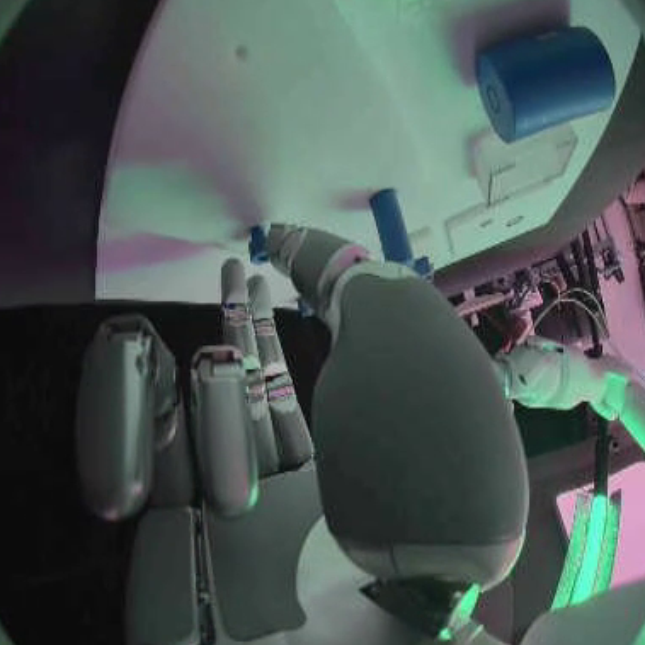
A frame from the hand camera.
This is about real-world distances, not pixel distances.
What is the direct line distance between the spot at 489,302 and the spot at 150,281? The straight-line distance between the spot at 489,302 and the spot at 150,281 is 1827 millimeters.
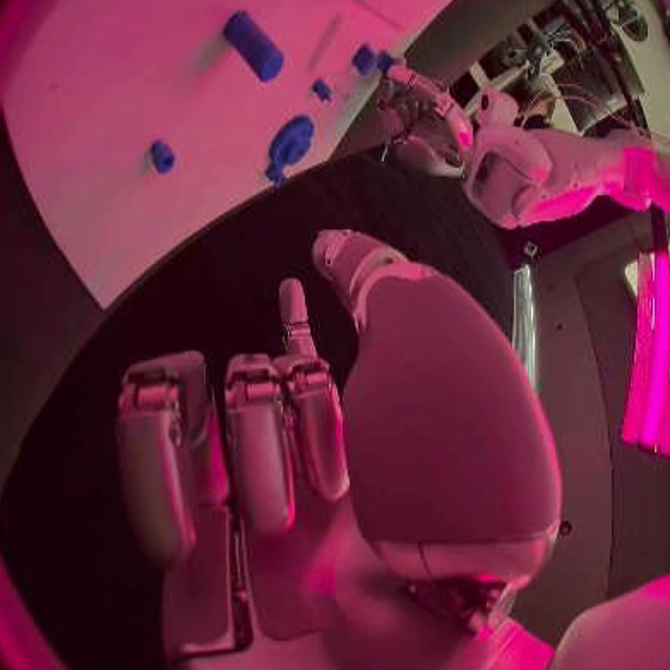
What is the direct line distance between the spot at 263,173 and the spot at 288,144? The straight-line distance between the spot at 263,173 and the spot at 288,144 is 51 millimeters.
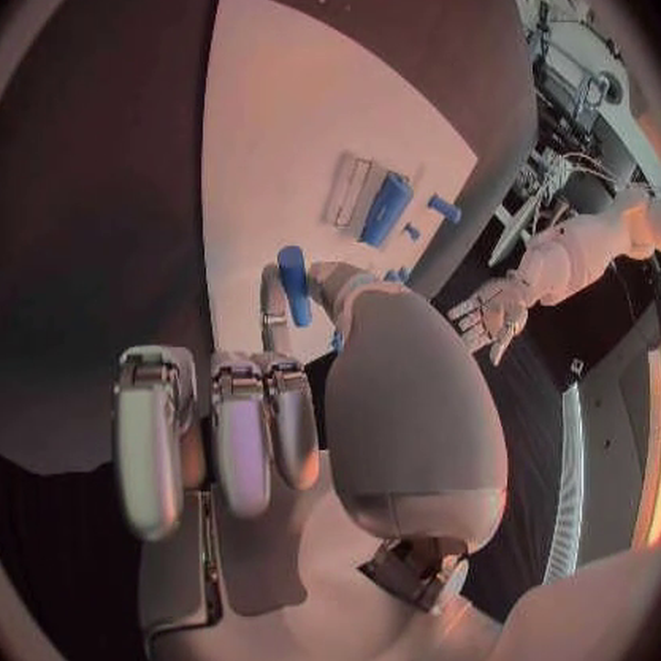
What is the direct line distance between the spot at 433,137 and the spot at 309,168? The straight-line distance between the spot at 433,137 and the spot at 309,168 is 160 millimeters.
